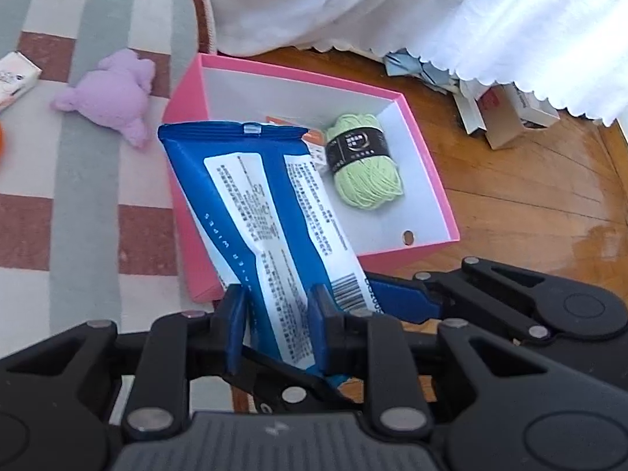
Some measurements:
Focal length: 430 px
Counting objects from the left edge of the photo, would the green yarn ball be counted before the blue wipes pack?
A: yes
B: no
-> B: no
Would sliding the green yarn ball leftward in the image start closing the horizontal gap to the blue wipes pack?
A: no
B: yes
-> B: yes
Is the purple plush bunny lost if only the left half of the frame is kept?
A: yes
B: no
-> B: no
